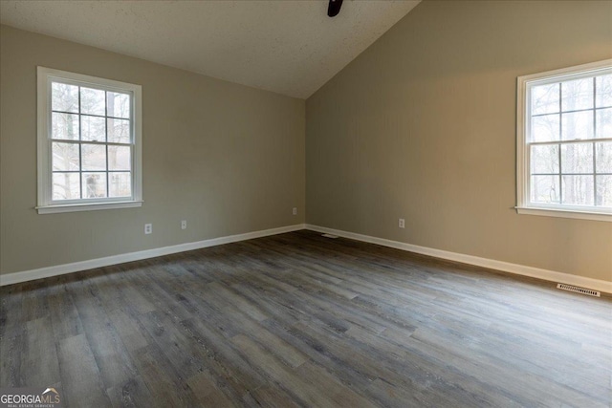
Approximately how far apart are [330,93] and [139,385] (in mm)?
4849

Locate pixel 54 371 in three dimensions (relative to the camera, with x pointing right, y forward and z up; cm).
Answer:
(-145, 166, -96)

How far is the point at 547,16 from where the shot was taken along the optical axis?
2.92 metres

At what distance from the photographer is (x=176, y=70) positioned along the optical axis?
3.95 meters

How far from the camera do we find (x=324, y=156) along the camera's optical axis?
5355 millimetres

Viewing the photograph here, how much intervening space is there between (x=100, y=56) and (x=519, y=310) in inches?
197

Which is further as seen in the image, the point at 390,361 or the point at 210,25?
the point at 210,25

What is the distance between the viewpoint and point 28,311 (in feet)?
7.74

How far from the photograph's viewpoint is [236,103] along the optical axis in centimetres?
464

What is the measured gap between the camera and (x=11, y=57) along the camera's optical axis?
288cm

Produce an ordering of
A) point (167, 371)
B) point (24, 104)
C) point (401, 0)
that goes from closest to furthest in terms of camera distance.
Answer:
point (167, 371) → point (24, 104) → point (401, 0)

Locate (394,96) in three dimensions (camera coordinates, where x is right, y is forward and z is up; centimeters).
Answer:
(129, 422, 156)

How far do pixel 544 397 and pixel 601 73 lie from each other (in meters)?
2.97

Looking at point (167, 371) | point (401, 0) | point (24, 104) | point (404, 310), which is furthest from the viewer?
point (401, 0)

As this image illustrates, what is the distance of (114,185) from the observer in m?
3.60

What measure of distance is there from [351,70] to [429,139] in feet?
6.06

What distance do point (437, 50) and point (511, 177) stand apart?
1.86 m

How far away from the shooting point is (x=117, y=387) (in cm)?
154

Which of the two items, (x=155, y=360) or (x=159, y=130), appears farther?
(x=159, y=130)

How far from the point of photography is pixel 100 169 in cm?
349

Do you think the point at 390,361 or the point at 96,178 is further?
the point at 96,178

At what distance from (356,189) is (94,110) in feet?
12.2

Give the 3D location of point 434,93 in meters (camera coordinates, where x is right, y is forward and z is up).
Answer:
(1.68, 3.79, 1.45)
